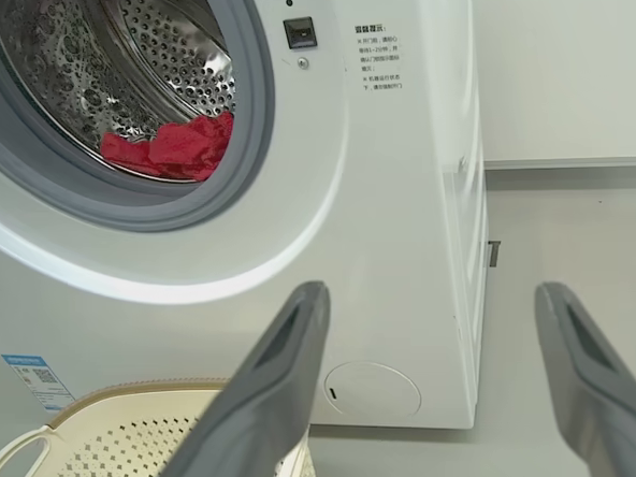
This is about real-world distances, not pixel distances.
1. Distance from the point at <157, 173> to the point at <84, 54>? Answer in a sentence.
The estimated distance from the point at <157, 173> to the point at <84, 54> is 322 mm.
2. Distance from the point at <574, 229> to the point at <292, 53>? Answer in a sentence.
The estimated distance from the point at <574, 229> to the point at <292, 53> is 689 mm.
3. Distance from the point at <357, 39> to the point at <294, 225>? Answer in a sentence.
The estimated distance from the point at <357, 39> to the point at <294, 225> is 175 mm.
